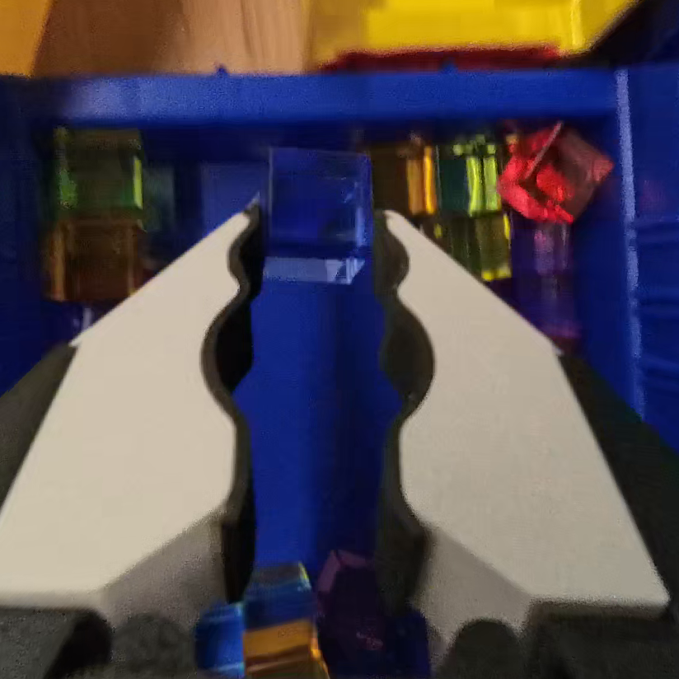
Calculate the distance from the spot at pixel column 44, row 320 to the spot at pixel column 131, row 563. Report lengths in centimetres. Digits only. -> 14.5
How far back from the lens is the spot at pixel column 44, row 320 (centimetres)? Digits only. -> 19.3
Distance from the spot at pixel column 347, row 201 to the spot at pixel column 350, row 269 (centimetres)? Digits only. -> 1.6
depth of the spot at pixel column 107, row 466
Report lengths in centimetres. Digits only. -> 7.7
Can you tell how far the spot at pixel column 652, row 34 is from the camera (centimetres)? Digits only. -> 21.3
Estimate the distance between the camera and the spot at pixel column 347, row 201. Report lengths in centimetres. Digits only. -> 14.1
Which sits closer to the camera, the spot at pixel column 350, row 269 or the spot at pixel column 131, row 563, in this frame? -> spot at pixel column 131, row 563
